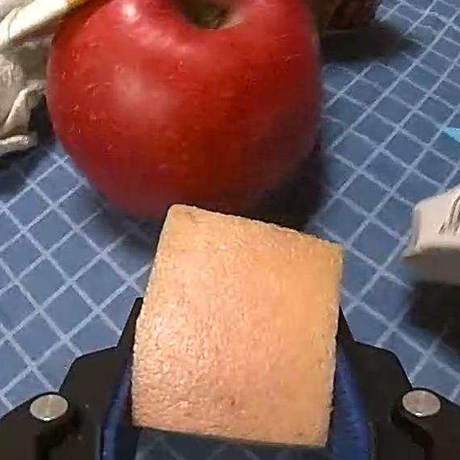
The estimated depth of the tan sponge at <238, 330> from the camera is 10 centimeters.
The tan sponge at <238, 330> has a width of 4 centimeters.
